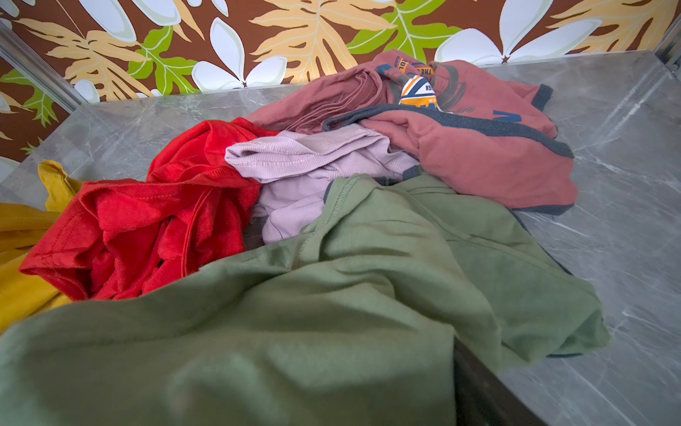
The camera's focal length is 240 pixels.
Compute the norm of the vector from point column 541, row 122 to the lilac knit at column 313, row 162.
=> 24.5 cm
Please tell me the depth of point column 155, row 14 as seen from the camera.
=> 43.6 cm
How far into the scene is the red garment at column 147, row 221, counting from the camera?
=> 19.1 cm
How far does the camera sit from point column 443, row 352?
=> 7.5 cm
From this vantage point, how far off is point column 487, row 112?
=> 27.4 cm
Depth-wise, which is further back, point column 444, row 168 or point column 155, row 142?
=> point column 155, row 142
